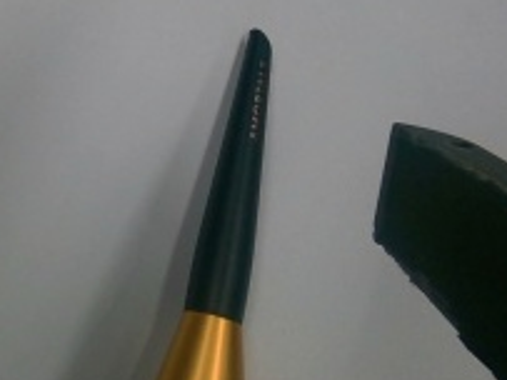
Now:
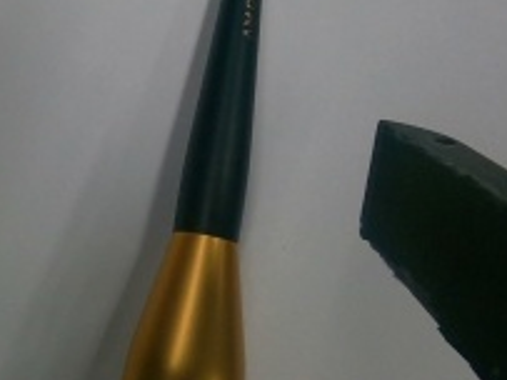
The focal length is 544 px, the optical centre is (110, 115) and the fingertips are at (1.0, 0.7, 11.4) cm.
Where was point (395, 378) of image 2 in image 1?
out of view
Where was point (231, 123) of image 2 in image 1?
[237, 216]
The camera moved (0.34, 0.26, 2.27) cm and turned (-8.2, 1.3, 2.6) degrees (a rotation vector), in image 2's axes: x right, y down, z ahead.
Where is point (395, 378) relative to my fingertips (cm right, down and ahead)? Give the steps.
In image 1: out of view, so can't triangulate
Depth ≈ 14.1 cm
Right of the camera = (x − centre x) × depth ÷ focal length = (395 − 110) × 14.1 ÷ 544 = 7.4 cm
Down from the camera = (y − centre y) × depth ÷ focal length = (378 − 115) × 14.1 ÷ 544 = 6.8 cm
From the fingertips = (right, down, depth) − fingertips = (7.4, 6.8, 14.1) − (1.0, 0.7, 11.4) = (6.4, 6.1, 2.7) cm
Would closing now pinch that exact spot? no
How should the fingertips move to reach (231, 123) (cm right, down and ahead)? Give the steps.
In image 1: (237, 216)
Lens distortion: small
Corrected for the turn = (237, 216) rotated by (8.2, -1.3, -2.6) degrees = (225, 131)
Shift in y = 131 − 123 = 8 px, too small to triangulate
Depth ≈ 14.3 cm
Right of the camera = (x − centre x) × depth ÷ focal length = (231 − 110) × 14.3 ÷ 544 = 3.2 cm
Down from the camera = (y − centre y) × depth ÷ focal length = (123 − 115) × 14.3 ÷ 544 = 0.2 cm
From the fingertips = (right, down, depth) − fingertips = (3.2, 0.2, 14.3) − (1.0, 0.7, 11.4) = (2.2, -0.5, 2.9) cm
Would closing now pinch that exact spot? no
